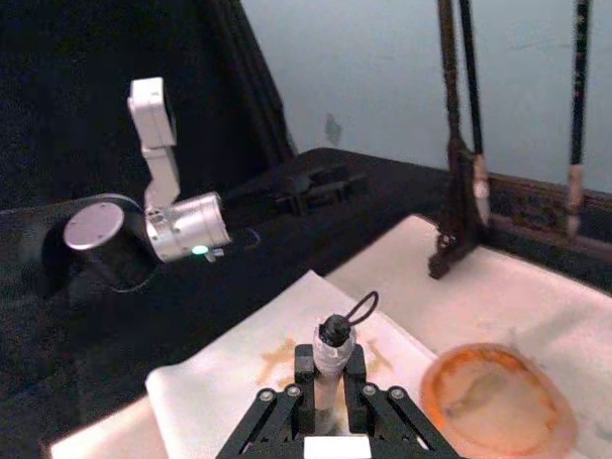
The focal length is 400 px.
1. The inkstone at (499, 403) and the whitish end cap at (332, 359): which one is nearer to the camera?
whitish end cap
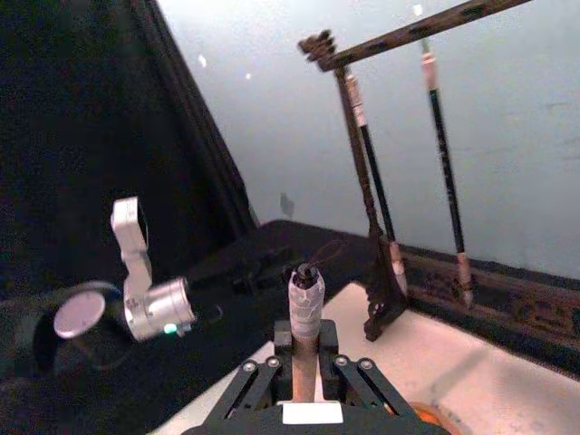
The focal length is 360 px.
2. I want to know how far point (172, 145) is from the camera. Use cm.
97.5
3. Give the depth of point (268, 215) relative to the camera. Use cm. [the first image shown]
41.0
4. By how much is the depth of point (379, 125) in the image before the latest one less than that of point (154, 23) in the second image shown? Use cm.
18.1
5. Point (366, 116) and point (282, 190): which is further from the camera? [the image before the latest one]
point (366, 116)
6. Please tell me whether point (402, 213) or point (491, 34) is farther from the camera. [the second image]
point (402, 213)
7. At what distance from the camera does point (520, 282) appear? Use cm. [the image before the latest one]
39.1
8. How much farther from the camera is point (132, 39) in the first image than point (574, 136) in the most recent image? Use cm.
43.5
